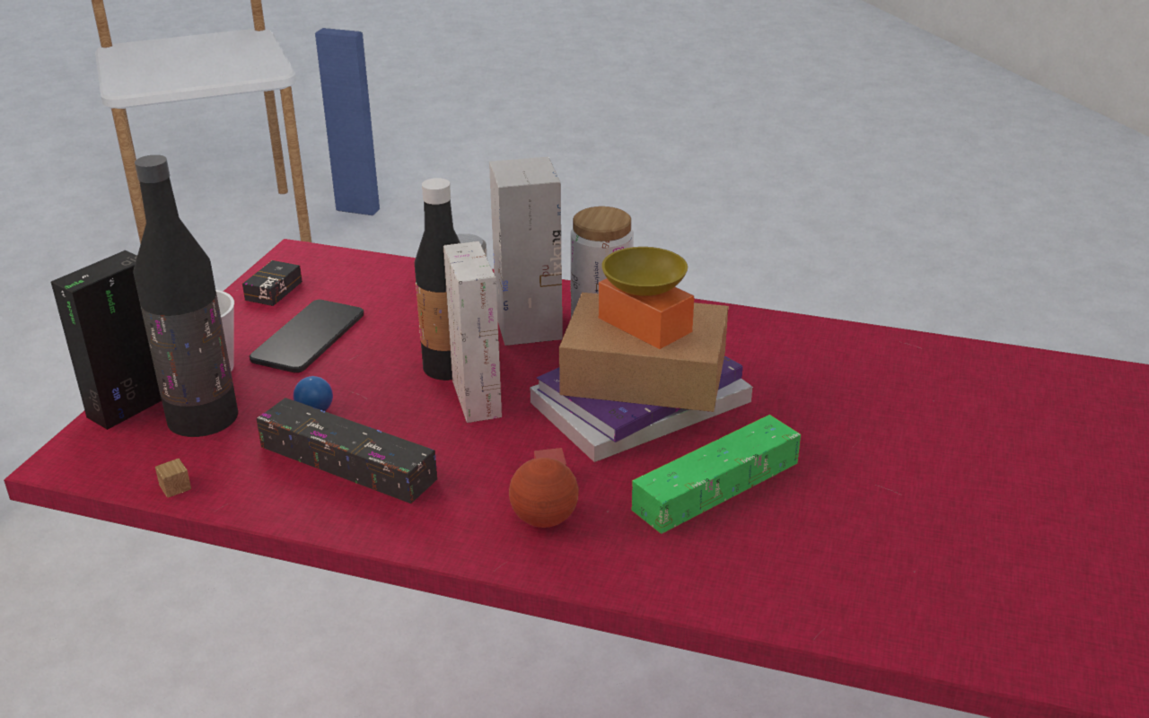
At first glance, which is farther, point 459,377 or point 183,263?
point 459,377

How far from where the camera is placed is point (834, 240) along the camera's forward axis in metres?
3.124

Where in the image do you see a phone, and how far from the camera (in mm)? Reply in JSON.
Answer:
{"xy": [306, 336], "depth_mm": 1457}

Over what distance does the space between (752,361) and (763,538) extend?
31.9cm

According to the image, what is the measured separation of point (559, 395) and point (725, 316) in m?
0.200

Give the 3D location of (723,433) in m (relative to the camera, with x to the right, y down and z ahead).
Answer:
(0.160, 0.079, 1.297)

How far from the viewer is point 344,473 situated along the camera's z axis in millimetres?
1227

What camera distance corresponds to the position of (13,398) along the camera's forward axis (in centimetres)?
251.5

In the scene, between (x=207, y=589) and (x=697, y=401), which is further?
(x=207, y=589)

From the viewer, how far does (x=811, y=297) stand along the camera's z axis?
2.865 metres

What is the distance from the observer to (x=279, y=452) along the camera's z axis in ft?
4.151

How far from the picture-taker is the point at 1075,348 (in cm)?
266.4

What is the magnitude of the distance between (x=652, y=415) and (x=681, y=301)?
0.124 meters

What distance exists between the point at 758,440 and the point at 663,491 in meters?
0.130

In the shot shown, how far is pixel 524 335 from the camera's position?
4.755 feet

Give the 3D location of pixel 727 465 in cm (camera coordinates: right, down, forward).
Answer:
(15.0, 10.4, 118.6)

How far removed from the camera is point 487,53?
174.74 inches

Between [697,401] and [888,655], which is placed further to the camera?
[697,401]
